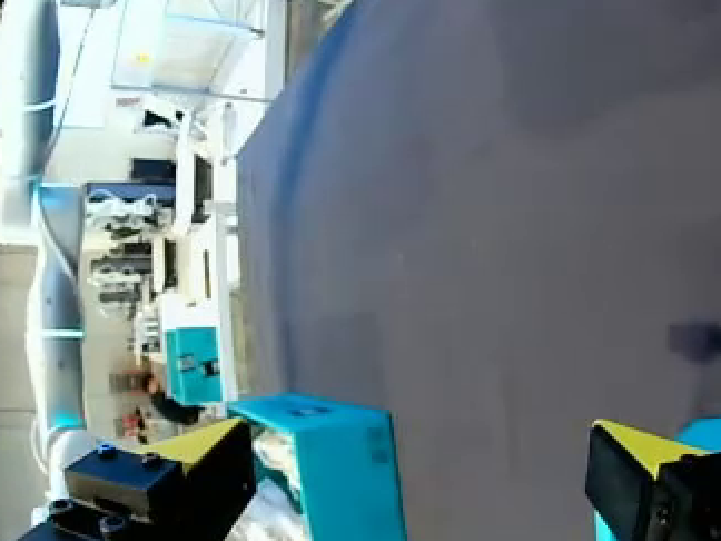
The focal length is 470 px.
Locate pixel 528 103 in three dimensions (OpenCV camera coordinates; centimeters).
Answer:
(15.3, -15.5, 39.8)

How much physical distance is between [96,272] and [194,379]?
16.542ft

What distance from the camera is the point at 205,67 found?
157.66 inches

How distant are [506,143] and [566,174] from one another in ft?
0.263

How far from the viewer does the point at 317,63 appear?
0.811 meters

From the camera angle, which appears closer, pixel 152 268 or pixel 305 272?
pixel 305 272

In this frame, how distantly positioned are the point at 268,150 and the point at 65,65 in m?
1.506

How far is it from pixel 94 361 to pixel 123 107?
14.900 feet

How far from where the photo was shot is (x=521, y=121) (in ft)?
1.332

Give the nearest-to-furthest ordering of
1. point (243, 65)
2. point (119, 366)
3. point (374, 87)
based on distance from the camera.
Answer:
point (374, 87) < point (243, 65) < point (119, 366)

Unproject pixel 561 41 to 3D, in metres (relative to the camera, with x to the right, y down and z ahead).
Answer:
(0.176, -0.206, 0.357)

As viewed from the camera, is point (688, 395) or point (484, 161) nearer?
point (688, 395)

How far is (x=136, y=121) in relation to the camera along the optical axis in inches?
167.79

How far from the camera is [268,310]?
1.023 metres

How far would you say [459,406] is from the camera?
19.28 inches

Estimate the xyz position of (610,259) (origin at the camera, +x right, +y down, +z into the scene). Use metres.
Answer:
(0.194, -0.007, 0.330)

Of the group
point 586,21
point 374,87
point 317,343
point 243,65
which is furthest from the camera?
point 243,65

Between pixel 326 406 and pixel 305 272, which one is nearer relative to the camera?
pixel 326 406

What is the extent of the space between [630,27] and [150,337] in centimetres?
469.3

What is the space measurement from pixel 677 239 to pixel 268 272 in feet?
2.818

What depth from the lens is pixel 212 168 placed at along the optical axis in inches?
169.85

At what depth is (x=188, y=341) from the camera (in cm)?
164.7

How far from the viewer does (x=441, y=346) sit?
0.514 meters
